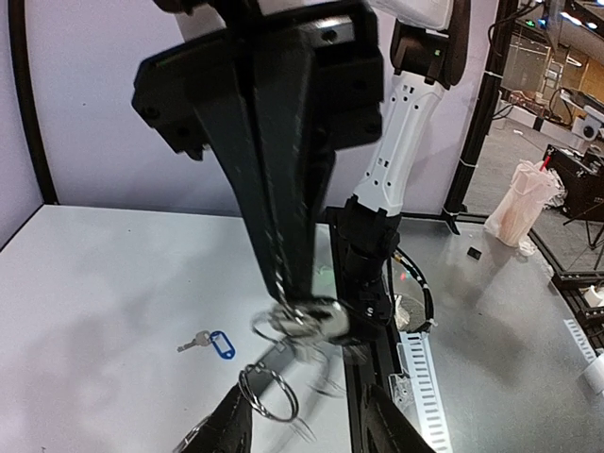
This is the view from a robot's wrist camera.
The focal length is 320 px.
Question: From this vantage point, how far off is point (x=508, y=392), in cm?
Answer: approx. 36.0cm

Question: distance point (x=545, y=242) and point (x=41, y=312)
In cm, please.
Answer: approx. 112.2cm

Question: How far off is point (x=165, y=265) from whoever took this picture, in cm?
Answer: approx. 52.9cm

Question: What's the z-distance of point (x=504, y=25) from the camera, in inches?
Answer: approx. 17.3in

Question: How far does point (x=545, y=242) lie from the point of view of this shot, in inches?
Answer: approx. 27.2in

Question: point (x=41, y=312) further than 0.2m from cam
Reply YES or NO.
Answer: YES

